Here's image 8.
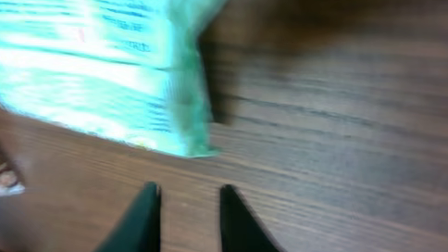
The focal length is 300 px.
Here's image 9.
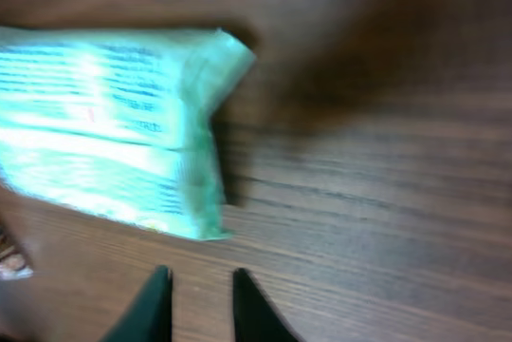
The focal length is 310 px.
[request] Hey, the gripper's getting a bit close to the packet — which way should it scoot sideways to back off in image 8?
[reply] right
